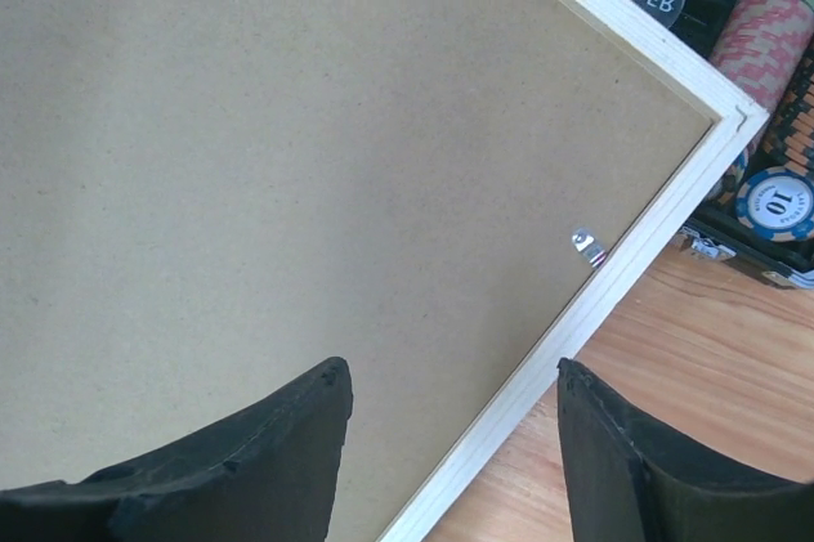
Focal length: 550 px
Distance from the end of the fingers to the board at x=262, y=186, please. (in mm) Looks like 154 mm.
